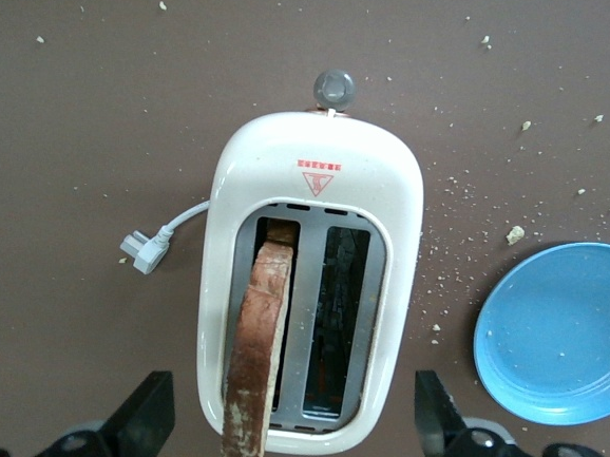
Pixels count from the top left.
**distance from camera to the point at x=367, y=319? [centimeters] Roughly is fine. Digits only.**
25

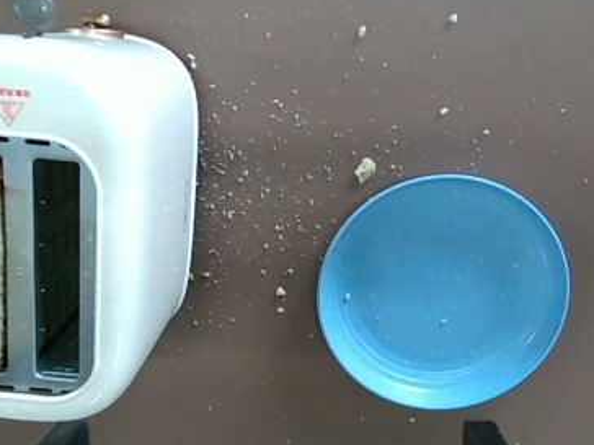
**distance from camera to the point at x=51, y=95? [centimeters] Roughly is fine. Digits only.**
32

